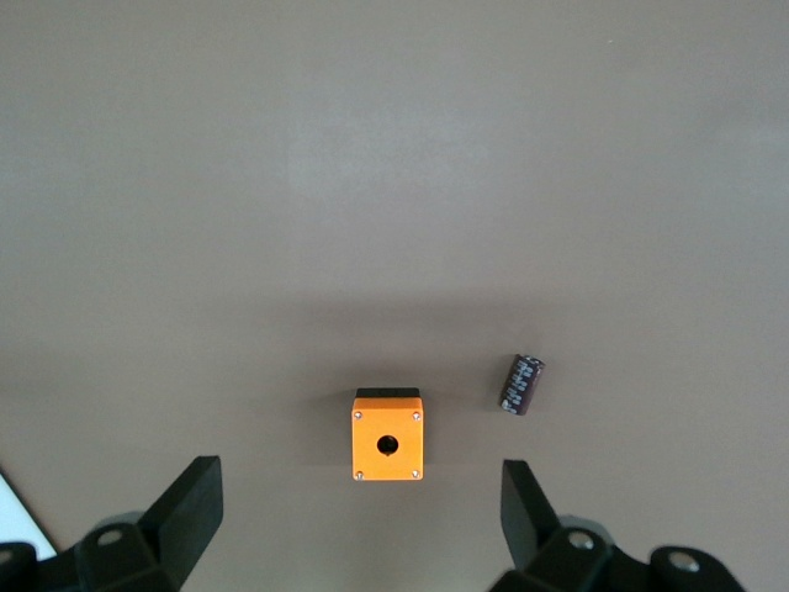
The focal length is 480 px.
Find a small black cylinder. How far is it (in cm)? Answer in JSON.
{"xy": [520, 385], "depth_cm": 51.6}
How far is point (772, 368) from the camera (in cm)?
54.0
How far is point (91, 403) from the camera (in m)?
0.540
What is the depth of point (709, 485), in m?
0.564
